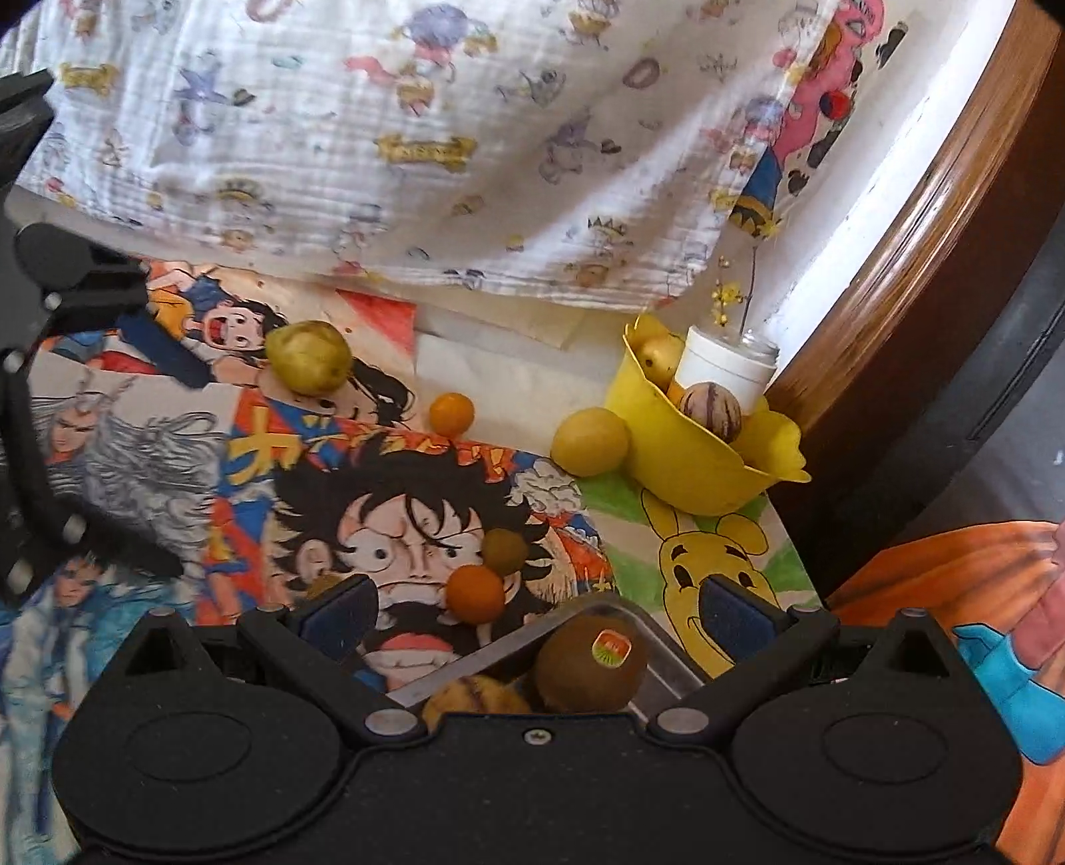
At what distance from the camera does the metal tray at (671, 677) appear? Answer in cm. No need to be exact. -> 28 centimeters
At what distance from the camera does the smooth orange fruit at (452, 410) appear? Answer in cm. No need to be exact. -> 35 centimeters
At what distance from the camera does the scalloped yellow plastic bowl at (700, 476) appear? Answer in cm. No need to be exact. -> 38 centimeters
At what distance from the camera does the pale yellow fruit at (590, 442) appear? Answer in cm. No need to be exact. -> 38 centimeters
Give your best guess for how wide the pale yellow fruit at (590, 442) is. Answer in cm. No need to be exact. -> 6 centimeters
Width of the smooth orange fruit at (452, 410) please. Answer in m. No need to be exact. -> 0.03 meters
